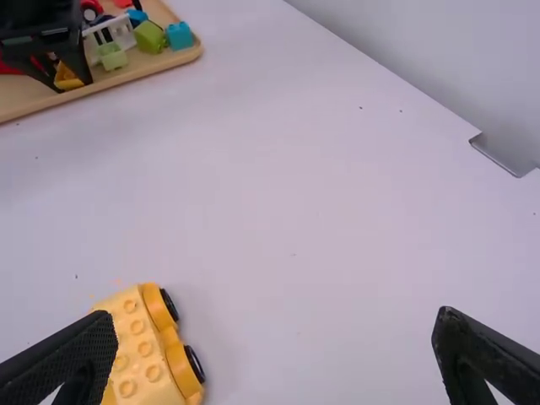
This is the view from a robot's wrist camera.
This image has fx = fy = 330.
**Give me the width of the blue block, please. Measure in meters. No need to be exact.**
About 0.04 metres, judging by the image.

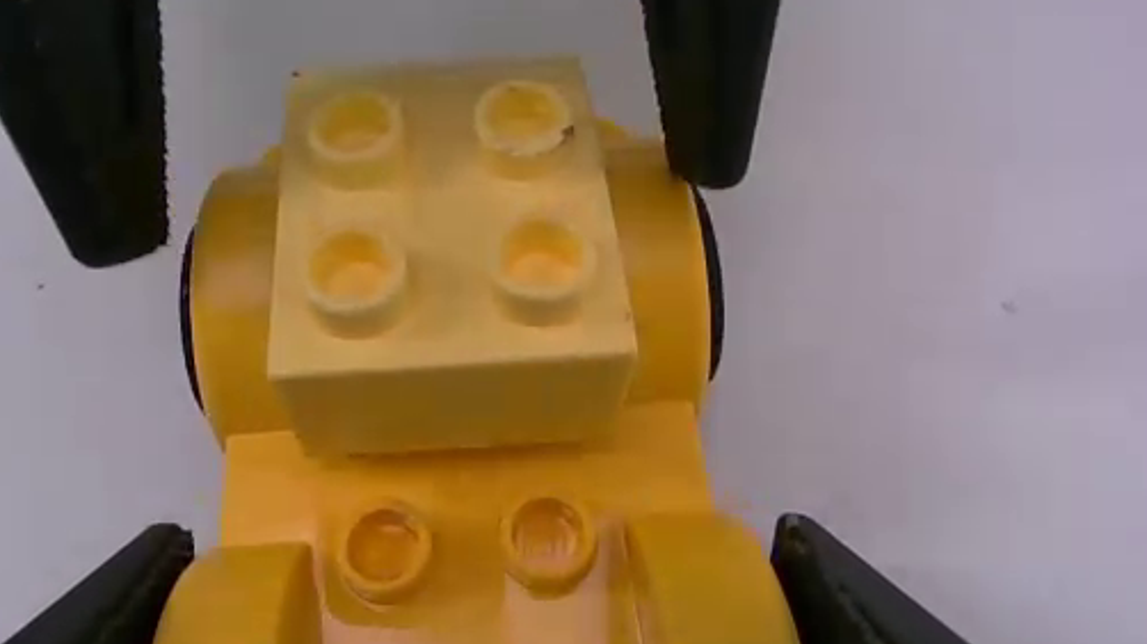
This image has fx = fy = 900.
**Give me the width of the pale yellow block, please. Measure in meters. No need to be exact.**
About 0.03 metres, judging by the image.

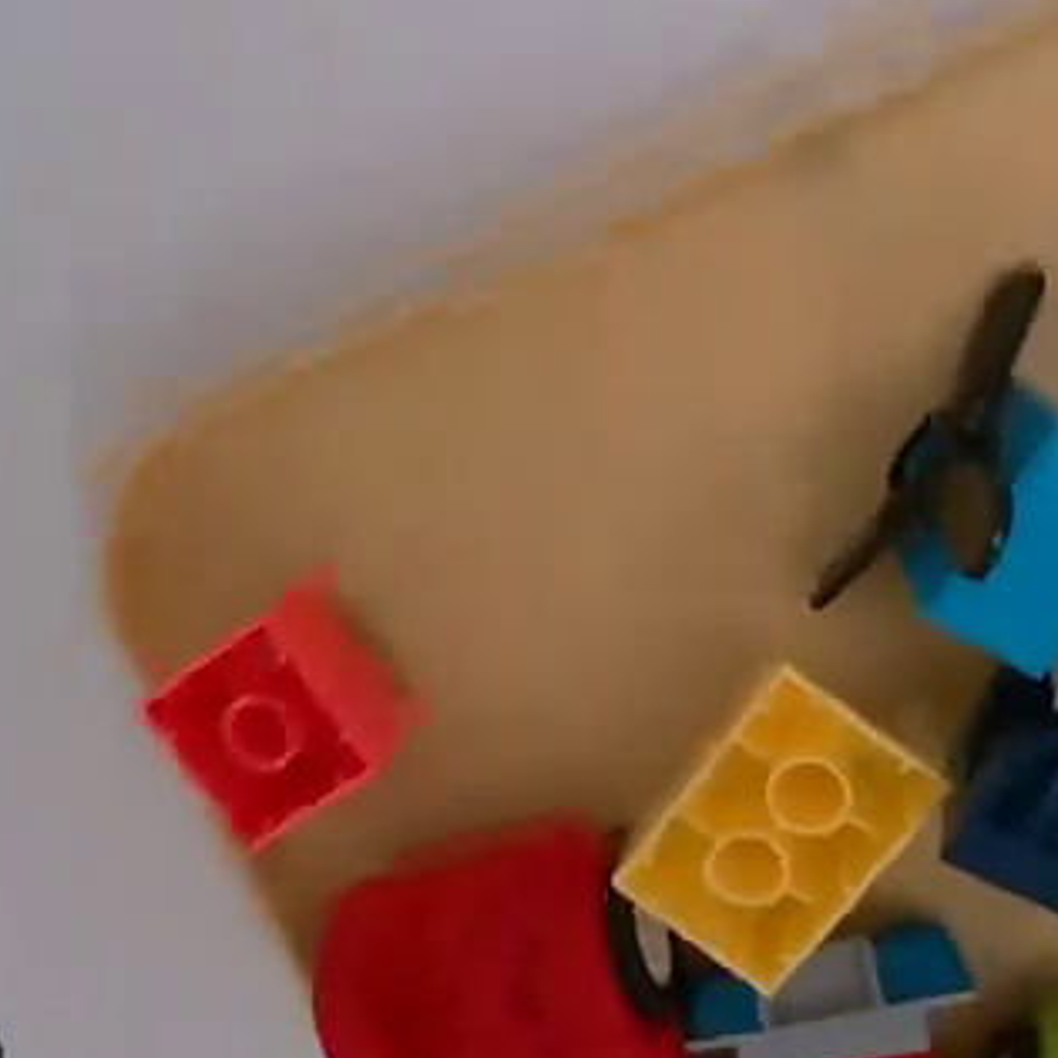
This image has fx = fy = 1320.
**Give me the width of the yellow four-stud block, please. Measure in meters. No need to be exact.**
About 0.03 metres, judging by the image.

